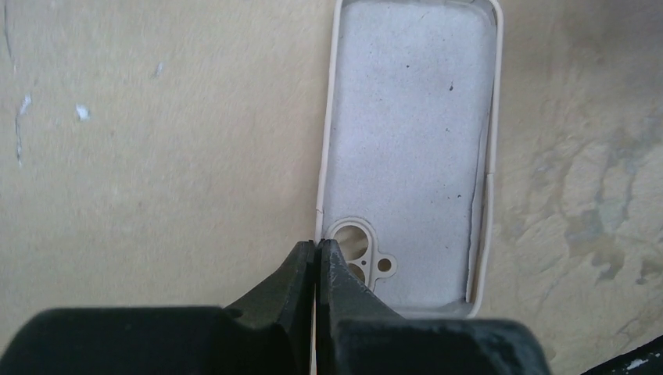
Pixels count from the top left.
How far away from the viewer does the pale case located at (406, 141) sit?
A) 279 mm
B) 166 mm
B)
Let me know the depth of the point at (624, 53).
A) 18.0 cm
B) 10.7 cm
A)
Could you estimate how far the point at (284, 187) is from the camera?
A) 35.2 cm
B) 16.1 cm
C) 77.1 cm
B)
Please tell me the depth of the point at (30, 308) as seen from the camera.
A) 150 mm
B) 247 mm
A)
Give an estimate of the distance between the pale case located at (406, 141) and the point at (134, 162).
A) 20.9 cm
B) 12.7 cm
B)
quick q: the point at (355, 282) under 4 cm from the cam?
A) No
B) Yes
A)
